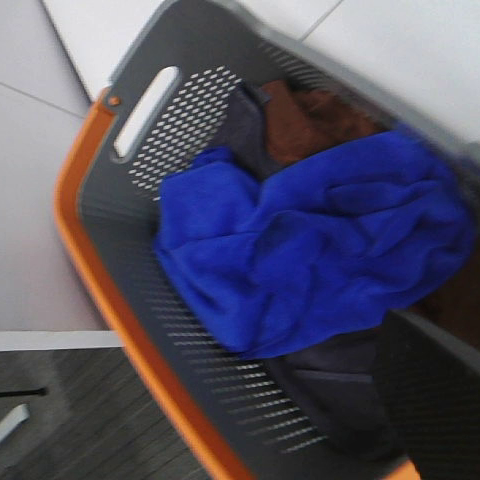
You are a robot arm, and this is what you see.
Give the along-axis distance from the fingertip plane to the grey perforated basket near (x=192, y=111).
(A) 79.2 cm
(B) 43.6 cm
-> (B) 43.6 cm
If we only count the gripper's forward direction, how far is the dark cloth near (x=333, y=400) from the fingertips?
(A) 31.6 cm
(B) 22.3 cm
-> (B) 22.3 cm
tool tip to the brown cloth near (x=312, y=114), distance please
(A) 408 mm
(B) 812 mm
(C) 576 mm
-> (A) 408 mm
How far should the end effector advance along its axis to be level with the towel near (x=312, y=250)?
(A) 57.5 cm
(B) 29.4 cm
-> (B) 29.4 cm
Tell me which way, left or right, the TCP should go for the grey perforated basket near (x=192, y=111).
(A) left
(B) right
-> (B) right
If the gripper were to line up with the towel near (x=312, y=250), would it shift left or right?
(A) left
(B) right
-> (B) right
